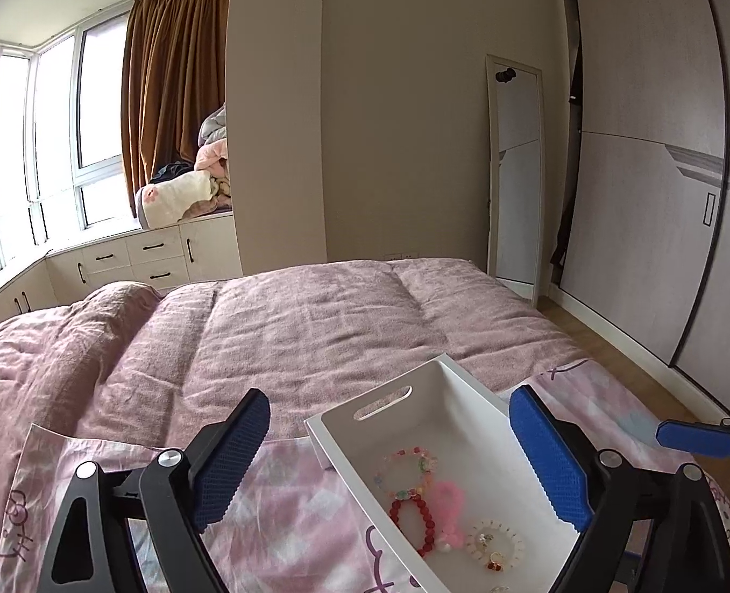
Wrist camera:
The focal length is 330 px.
Of pixel x=640, y=443 and pixel x=640, y=309, nearest the camera position is pixel x=640, y=443.
By my estimate, pixel x=541, y=104 is 1.38 meters from the camera.
From the lens, pixel x=429, y=264 is about 0.90 meters away.
Pixel x=304, y=250 lies at roughly 1.39 meters from the camera.
